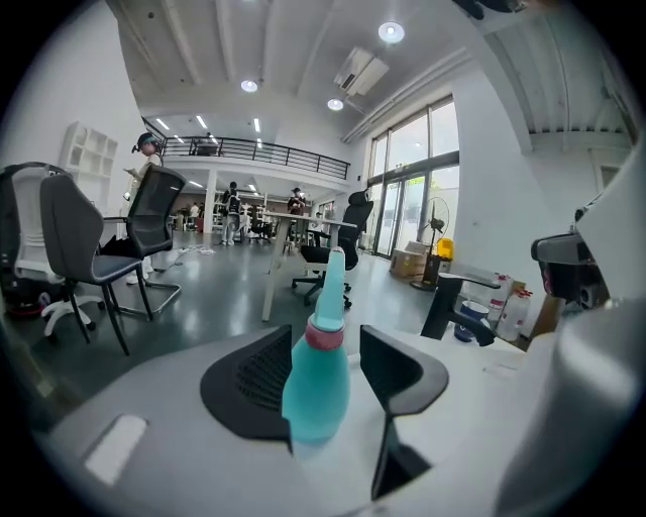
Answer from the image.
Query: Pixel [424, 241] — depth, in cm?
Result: 309.0 cm
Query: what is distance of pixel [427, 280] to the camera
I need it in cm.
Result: 239.6 cm
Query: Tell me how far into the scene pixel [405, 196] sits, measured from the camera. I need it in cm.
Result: 365.0 cm
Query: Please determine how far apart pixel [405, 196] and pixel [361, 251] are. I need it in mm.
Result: 2137 mm
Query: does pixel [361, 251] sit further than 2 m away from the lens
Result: Yes
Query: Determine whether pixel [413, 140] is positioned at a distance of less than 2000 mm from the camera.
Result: No
